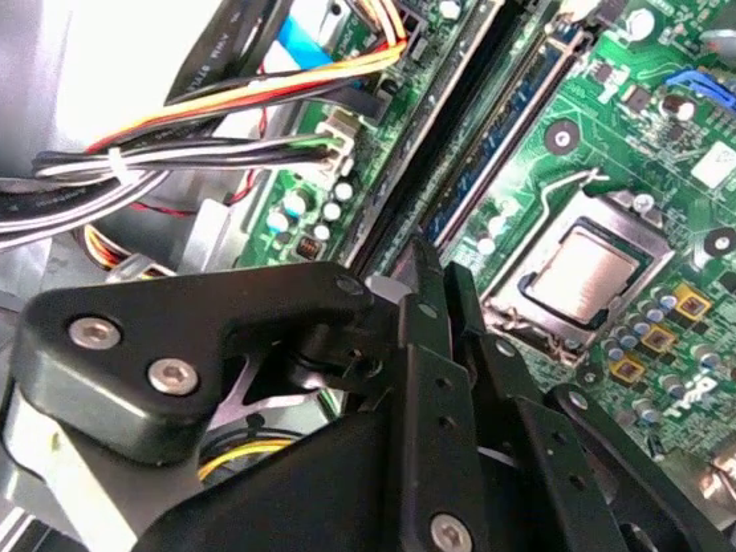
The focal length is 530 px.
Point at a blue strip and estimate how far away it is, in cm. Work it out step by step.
Position in the image: (295, 39)
Endpoints: (283, 28), (318, 65)
Apparent size = √((318 - 283)² + (65 - 28)²) = 51 px
Real size ≈ 1.2 cm
Distance from the camera = focal length × real size / apparent size = 530 × 1.2 / 51 = 12.5 cm
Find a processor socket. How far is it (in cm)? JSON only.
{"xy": [569, 279], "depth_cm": 20.1}
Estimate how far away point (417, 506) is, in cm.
6.7
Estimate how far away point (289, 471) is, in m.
0.072
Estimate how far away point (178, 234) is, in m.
0.220
